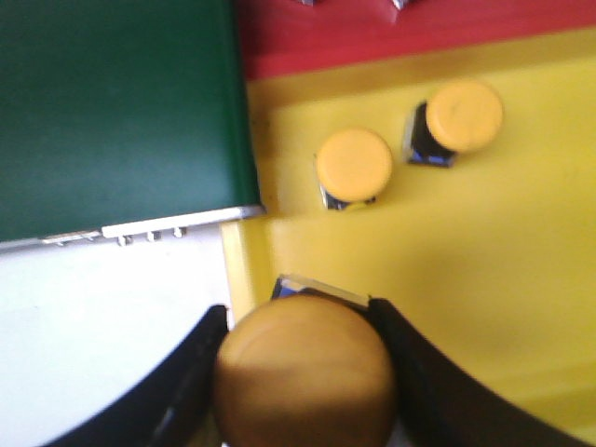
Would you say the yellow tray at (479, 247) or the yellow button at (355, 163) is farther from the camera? The yellow tray lies farther out.
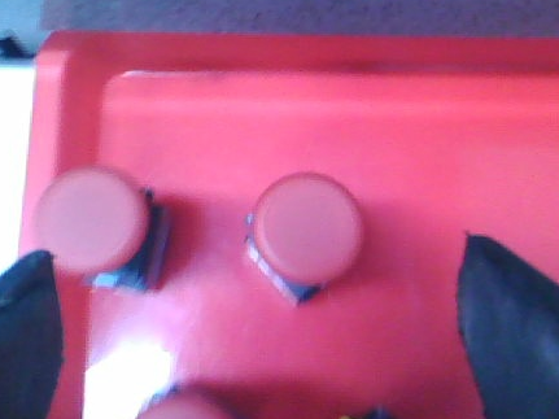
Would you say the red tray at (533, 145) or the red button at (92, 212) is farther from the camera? The red tray lies farther out.
